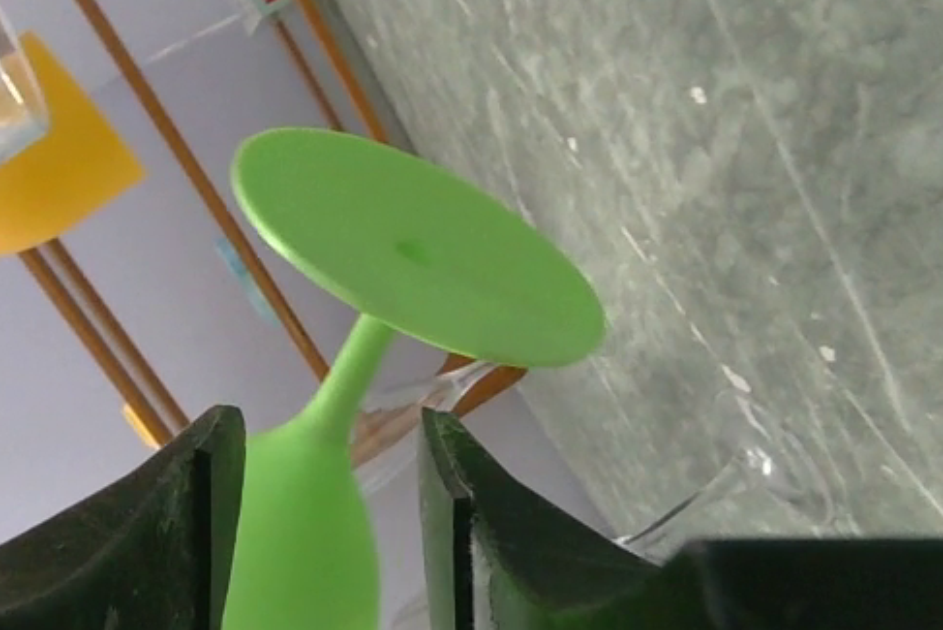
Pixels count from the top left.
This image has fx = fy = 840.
Depth-wise, along the approach, the green stem at x=330, y=411 lies in front of the fingers by 1.5 cm.
